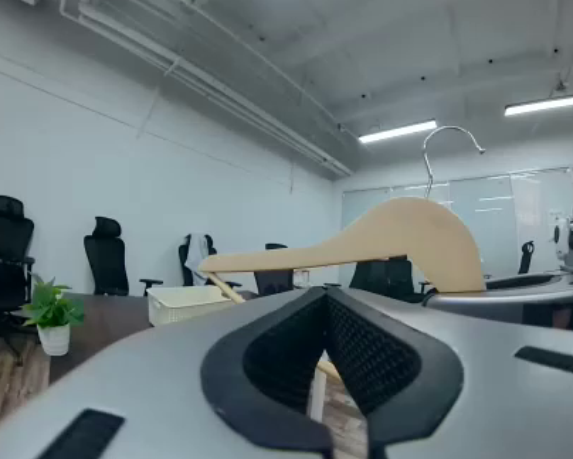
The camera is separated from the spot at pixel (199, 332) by 3.5 in.
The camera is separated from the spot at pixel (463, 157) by 111.6 in.
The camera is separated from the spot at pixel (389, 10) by 57.0 in.
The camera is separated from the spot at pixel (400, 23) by 62.3 in.
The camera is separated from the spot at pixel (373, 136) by 111.9 in.
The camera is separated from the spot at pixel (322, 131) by 154.0 in.
